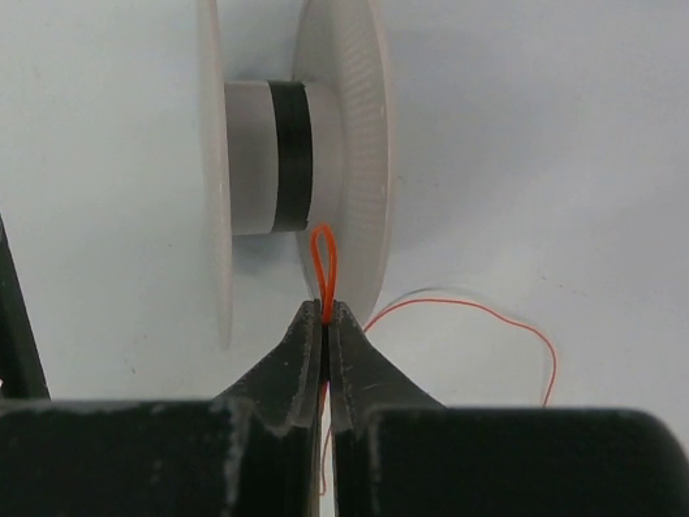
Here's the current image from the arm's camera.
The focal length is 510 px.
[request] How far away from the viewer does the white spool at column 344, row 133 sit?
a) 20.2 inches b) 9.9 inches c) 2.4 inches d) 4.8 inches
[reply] b)
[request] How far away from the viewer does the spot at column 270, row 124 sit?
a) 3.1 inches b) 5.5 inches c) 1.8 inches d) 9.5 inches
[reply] d)
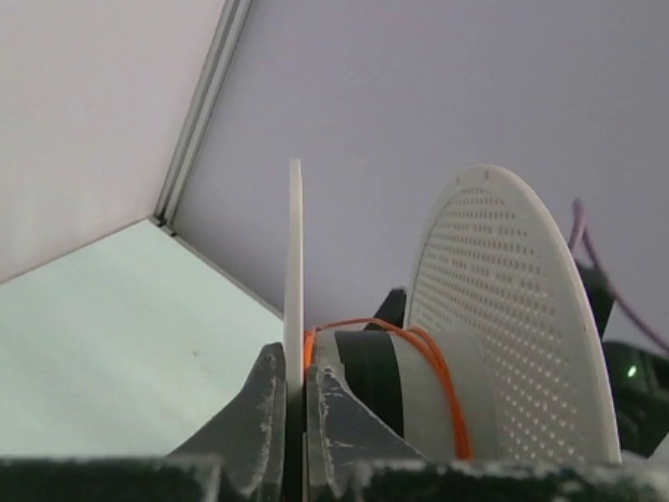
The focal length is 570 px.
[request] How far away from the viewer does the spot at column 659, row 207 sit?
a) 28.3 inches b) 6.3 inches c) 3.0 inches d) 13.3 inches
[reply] a)
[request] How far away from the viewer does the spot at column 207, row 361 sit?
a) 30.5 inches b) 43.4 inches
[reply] a)
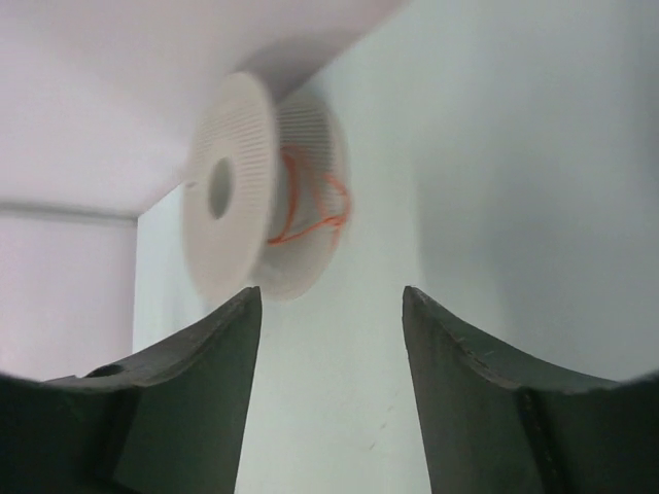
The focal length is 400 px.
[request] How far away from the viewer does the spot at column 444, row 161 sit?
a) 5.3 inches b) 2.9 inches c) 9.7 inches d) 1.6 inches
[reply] c)
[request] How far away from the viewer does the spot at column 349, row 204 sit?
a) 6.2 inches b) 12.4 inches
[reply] b)
